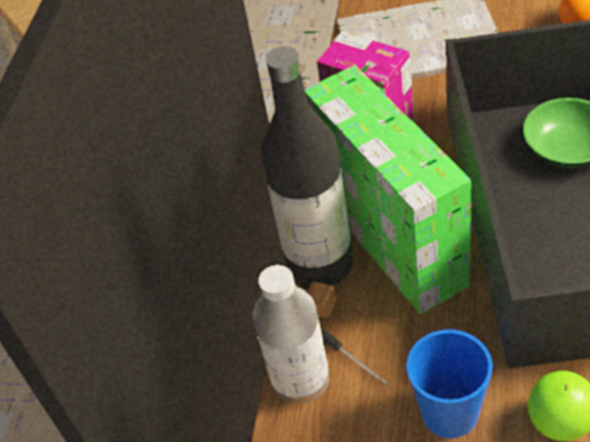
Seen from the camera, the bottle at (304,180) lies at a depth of 37.1 inches.
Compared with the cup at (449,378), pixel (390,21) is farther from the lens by 15.4 inches.
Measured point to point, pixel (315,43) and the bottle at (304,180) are 75.7 inches apart.
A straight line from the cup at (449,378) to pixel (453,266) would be 4.7 inches long.
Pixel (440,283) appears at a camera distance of 40.0 inches.
